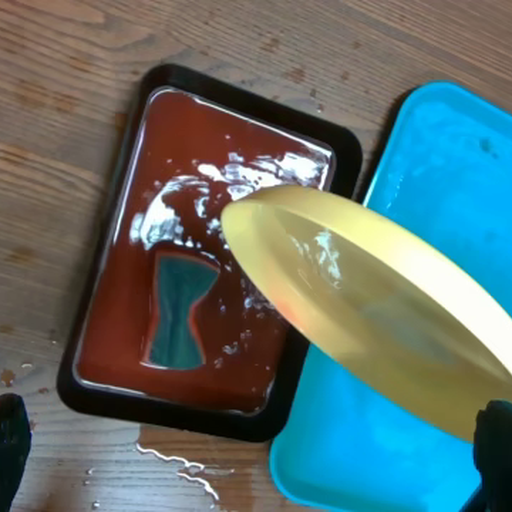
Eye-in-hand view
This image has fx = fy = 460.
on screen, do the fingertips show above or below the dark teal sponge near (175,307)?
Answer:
below
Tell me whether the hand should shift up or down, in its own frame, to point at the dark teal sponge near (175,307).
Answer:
down
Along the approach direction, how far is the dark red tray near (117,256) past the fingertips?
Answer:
approximately 10.4 in
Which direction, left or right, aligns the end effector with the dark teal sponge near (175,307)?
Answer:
left
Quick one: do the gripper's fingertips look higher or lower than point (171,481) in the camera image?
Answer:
higher
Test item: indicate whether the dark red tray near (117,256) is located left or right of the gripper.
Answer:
left
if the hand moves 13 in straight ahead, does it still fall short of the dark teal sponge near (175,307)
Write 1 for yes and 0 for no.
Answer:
0
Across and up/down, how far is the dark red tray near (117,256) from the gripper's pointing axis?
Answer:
4.3 in left, then 3.6 in down
